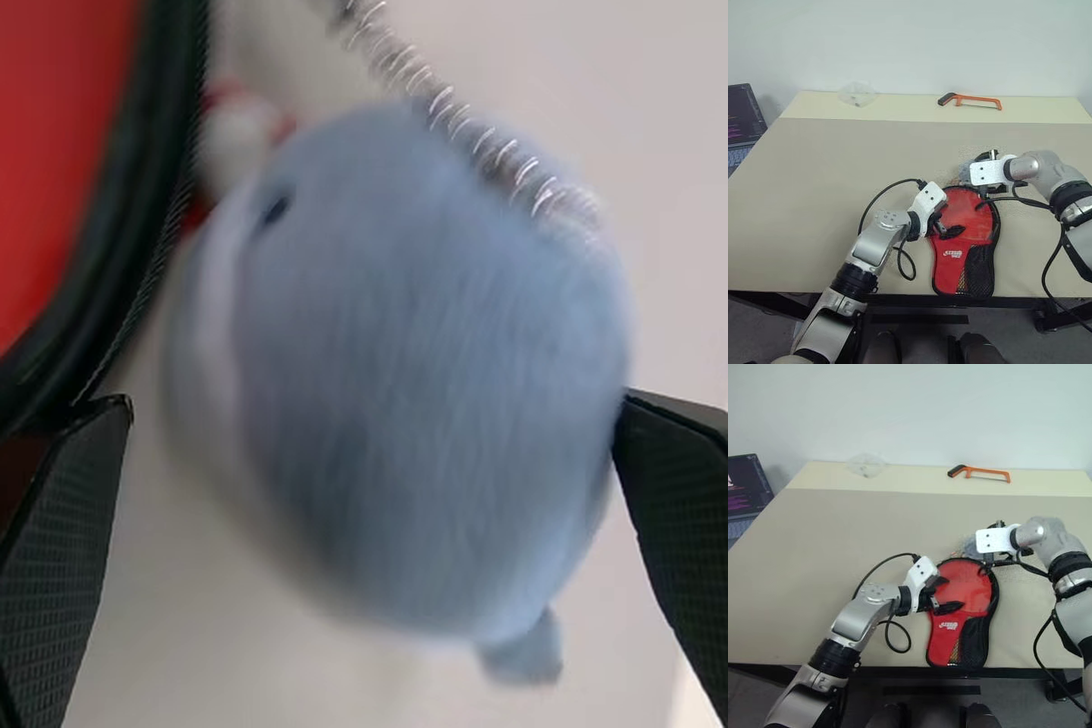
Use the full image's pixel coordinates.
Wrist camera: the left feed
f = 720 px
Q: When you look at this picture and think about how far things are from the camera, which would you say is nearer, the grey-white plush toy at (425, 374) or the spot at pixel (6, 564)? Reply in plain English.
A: For the grey-white plush toy at (425, 374) versus the spot at pixel (6, 564), closer to the camera is the spot at pixel (6, 564).
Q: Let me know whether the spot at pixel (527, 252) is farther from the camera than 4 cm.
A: yes
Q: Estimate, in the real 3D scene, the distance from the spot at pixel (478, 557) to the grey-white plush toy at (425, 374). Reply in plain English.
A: The actual distance between the spot at pixel (478, 557) and the grey-white plush toy at (425, 374) is close to 2.4 cm.
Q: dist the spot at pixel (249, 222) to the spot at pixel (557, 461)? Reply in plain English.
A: A straight line from the spot at pixel (249, 222) to the spot at pixel (557, 461) would be 5.0 cm long.
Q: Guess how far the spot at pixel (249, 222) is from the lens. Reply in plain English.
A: The spot at pixel (249, 222) lies at roughly 9.3 cm from the camera.
